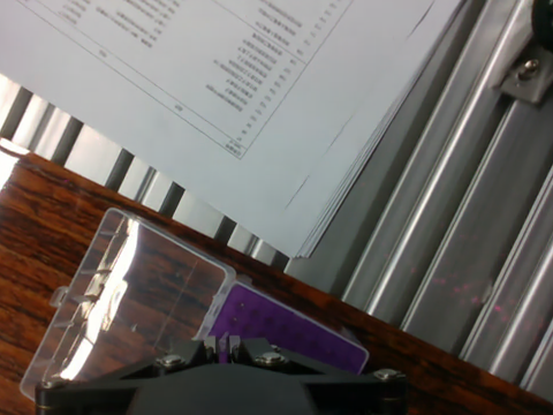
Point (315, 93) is zero centimetres above the table.
